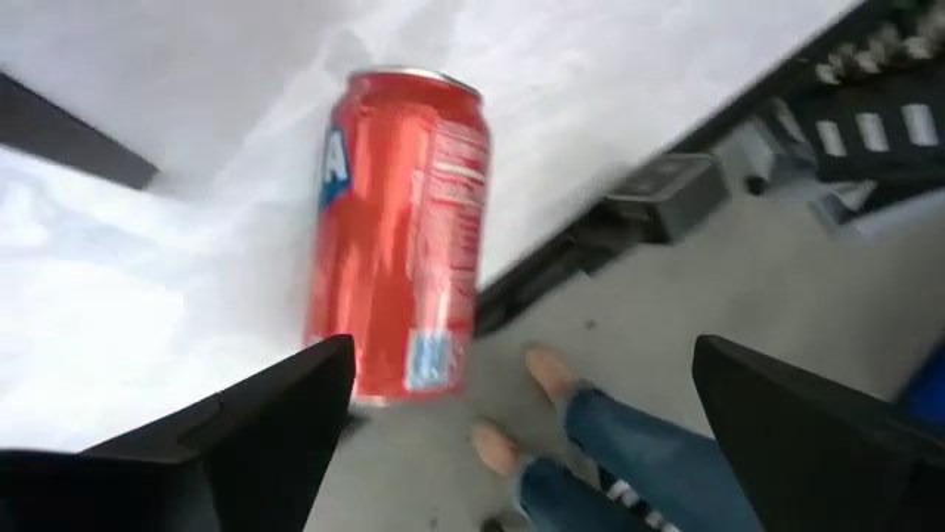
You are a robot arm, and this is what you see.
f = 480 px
Would you say the red can is wider than 40 mm?
(a) Yes (b) No
Answer: (a)
What is the distance between the camera and the red can?
(a) 1016 mm (b) 161 mm (c) 297 mm (d) 549 mm
Answer: (b)
What's the biggest dimension of the red can?
(a) 115 mm (b) 252 mm
Answer: (a)
I'm wondering how far the blue-and-white label at (335, 169) is from the red can at (405, 160).
(a) 48 mm (b) 14 mm (c) 26 mm
Answer: (c)
